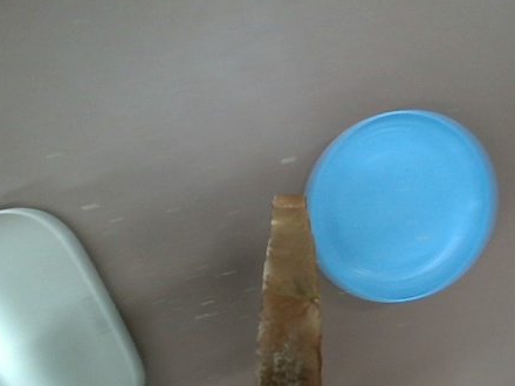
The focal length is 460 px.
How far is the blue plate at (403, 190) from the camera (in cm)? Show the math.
Actual size ≈ 19.7 cm
Opposite edges: (386, 114), (421, 297)
Size in pixels = √((421 − 386)² + (297 − 114)²) = 186 px
Depth = focal length × actual size ÷ size in pixels = 460 × 19.7 ÷ 186 = 48.7 cm
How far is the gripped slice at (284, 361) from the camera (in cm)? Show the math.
Actual size ≈ 1.6 cm
Opposite edges: (258, 361), (320, 362)
Size in pixels = √((320 − 258)² + (362 − 361)²) = 62 px
Depth = focal length × actual size ÷ size in pixels = 460 × 1.6 ÷ 62 = 11.9 cm
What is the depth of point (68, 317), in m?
0.379
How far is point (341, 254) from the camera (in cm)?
47.9
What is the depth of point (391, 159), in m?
0.464
